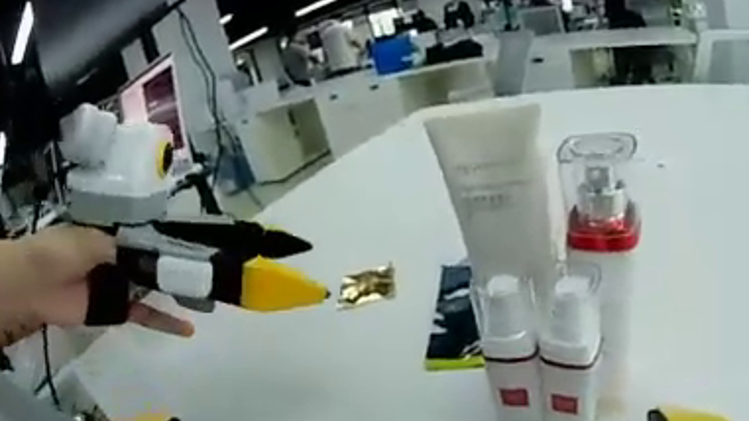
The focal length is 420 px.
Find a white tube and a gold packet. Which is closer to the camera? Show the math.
White tube: at (486, 148), depth ≈ 20.4 cm
Gold packet: at (364, 286), depth ≈ 45.6 cm
Compare the depths: 20.4 < 45.6
Closer to the camera: white tube
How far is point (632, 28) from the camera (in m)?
2.85
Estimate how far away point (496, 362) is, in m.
0.20
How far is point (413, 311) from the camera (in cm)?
39.0
